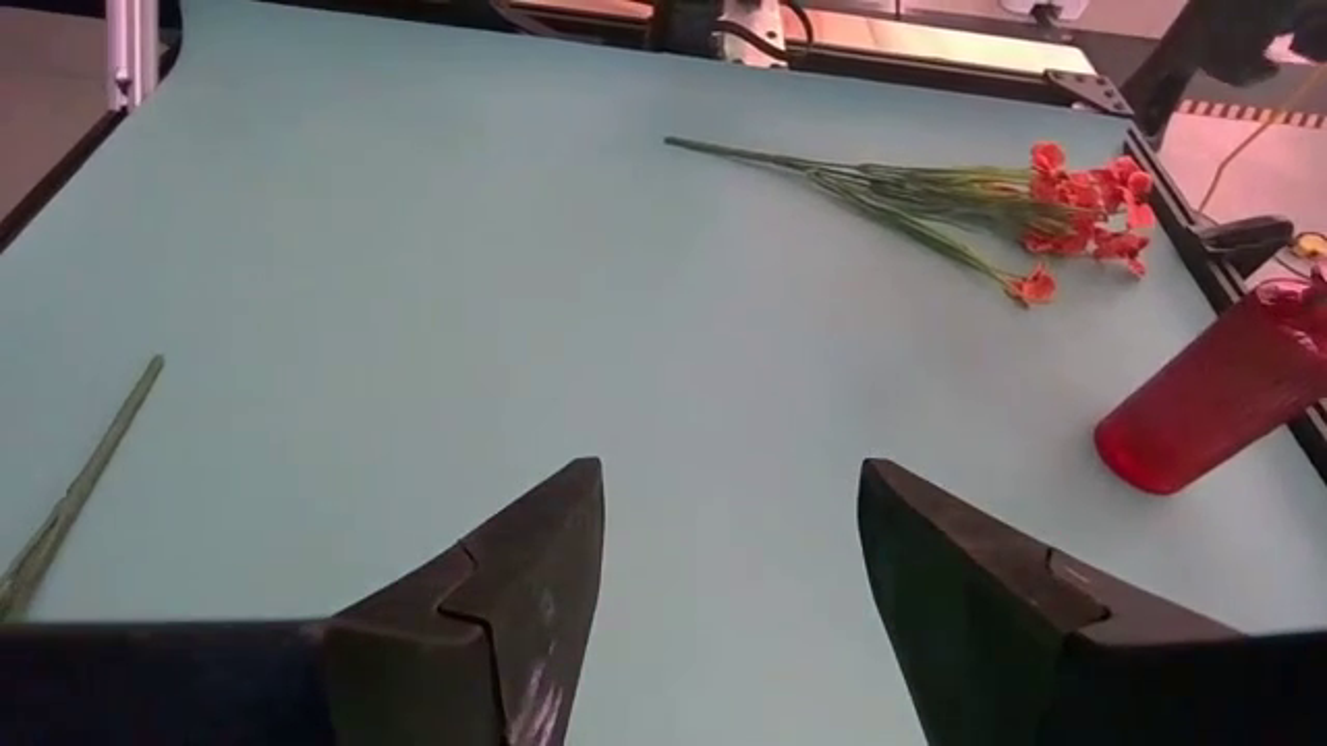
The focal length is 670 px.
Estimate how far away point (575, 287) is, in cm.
39.4
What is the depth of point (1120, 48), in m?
2.659
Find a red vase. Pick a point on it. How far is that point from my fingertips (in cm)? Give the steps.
Where the fingertips would meet: pixel (741, 489), depth ≈ 10.9 cm
Red vase: pixel (1240, 382), depth ≈ 29.7 cm
Forward = object depth − fingertip depth = 29.7 − 10.9 = 18.8 cm
Right of the fingertips ≈ 24.1 cm
Down from the fingertips ≈ -1.5 cm
Distance = √(forward² + right² + down²) = √(18.8² + 24.1² + (-1.5)²) = 30.6 cm
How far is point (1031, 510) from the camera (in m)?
0.342
